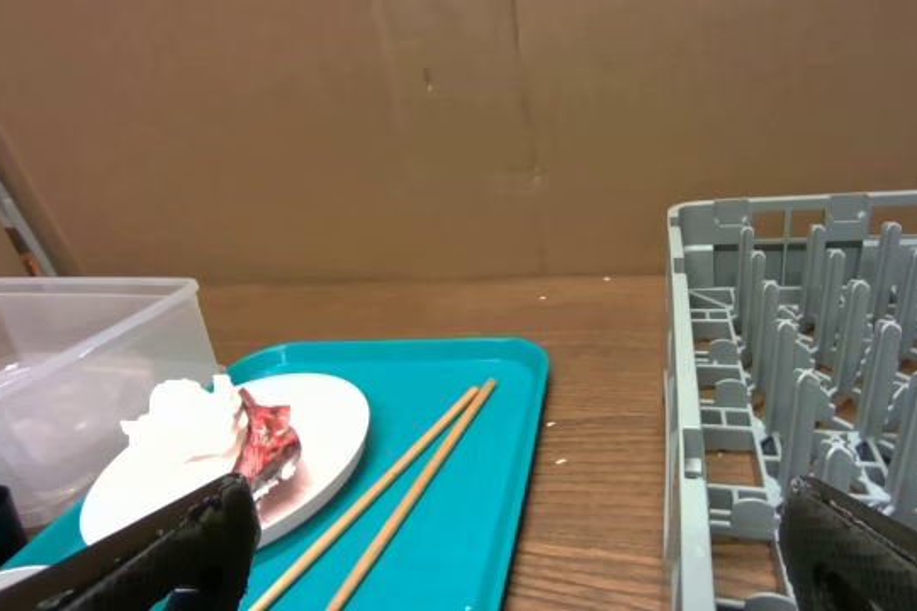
How far to the side of the end effector does the plate at <135, 489> lie? Measure in centimeters.

26.5 to the left

How much more forward travel do the fingers need to be level with the plate at <135, 489>? Measure in centimeters.

21.6

